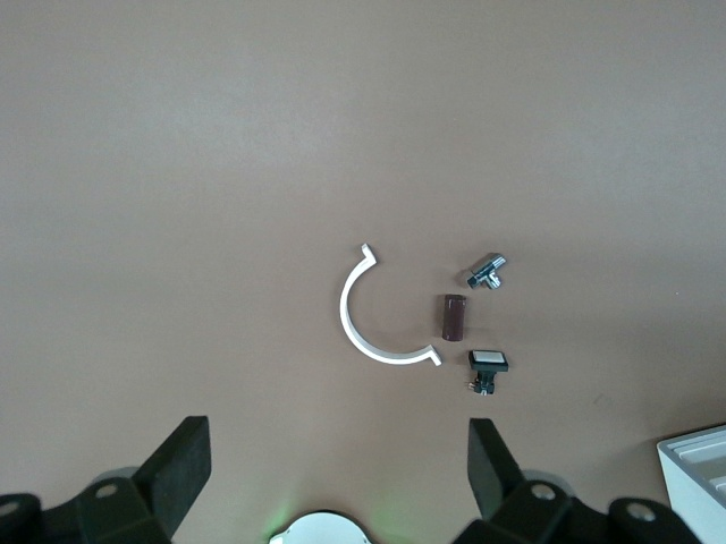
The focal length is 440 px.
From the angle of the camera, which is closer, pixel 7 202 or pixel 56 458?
pixel 7 202

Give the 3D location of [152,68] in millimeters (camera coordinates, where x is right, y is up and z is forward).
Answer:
(-285, 277, 580)

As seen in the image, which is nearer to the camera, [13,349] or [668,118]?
[668,118]

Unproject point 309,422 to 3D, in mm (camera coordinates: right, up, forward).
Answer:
(-89, -225, 680)

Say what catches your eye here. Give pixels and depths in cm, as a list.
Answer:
- cabinet [697,476]: 57.0 cm

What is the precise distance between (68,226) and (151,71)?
25.3 cm

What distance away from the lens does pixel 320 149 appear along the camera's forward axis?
0.59 m

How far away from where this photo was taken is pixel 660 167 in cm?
57.0

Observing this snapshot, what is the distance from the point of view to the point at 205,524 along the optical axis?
73.3 centimetres

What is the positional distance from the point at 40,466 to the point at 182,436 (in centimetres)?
81.3

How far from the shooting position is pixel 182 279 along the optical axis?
25.27 inches

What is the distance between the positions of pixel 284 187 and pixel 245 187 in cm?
5.4

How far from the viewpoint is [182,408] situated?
2.258 feet

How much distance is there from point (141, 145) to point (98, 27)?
15.5 centimetres

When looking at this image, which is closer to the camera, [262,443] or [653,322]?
[653,322]

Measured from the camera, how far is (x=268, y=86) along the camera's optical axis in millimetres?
576

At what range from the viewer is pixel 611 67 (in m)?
0.55

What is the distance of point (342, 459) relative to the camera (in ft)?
2.27
